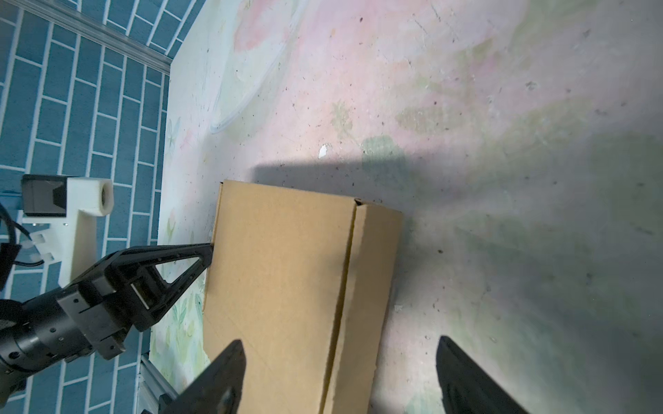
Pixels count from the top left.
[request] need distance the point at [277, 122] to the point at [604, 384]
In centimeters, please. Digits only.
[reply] 30.0
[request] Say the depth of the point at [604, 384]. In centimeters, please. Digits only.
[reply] 9.5
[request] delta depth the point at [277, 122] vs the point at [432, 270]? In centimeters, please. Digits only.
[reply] 12.7
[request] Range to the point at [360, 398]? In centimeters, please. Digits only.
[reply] 14.4
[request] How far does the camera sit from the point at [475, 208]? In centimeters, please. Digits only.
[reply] 13.1
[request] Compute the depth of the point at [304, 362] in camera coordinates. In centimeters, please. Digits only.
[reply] 13.4
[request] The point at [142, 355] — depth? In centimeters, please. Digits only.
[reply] 57.8
